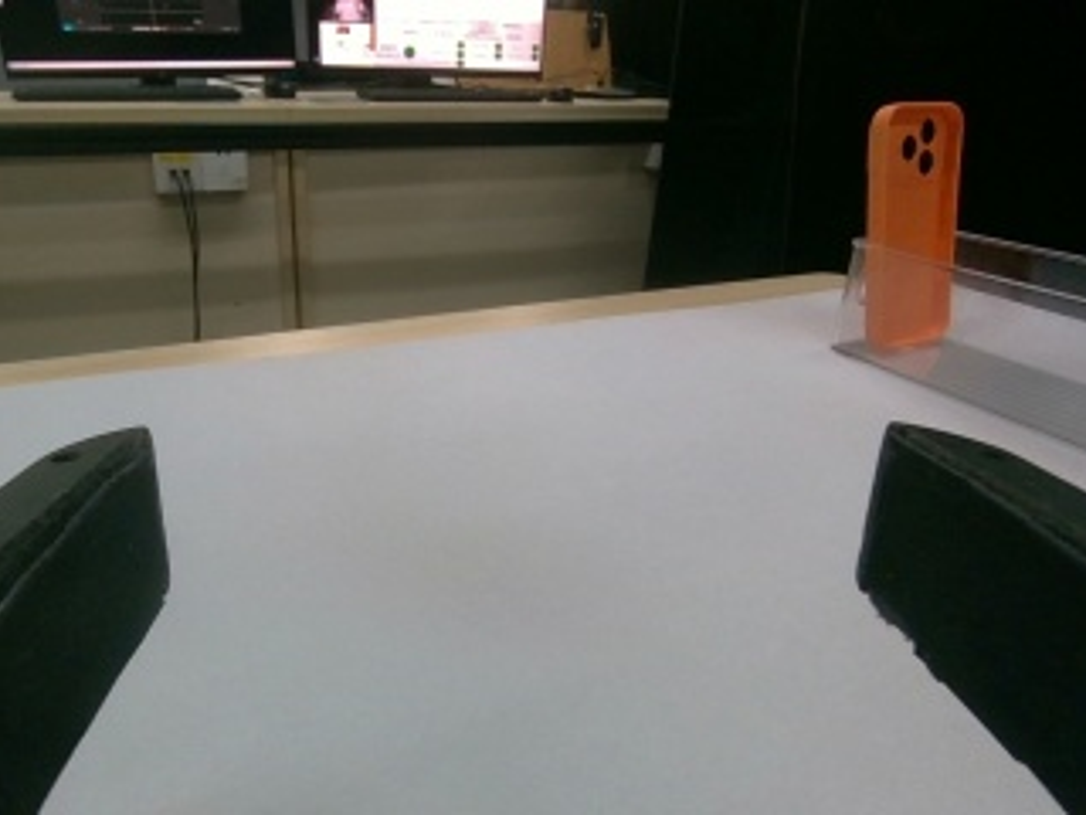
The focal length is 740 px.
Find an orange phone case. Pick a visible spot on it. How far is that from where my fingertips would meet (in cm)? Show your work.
Where the fingertips would meet: at (501, 456), depth ≈ 11.4 cm
Orange phone case: at (914, 137), depth ≈ 46.5 cm
Ahead = object depth − fingertip depth = 46.5 − 11.4 = 35.1 cm
Right of the fingertips ≈ 29.3 cm
Down from the fingertips ≈ -17.9 cm
Straight-line distance = √(ahead² + right² + down²) = √(35.1² + 29.3² + (-17.9)²) = 49.1 cm
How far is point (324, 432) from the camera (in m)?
0.37
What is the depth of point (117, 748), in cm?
20.3
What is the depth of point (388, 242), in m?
1.64
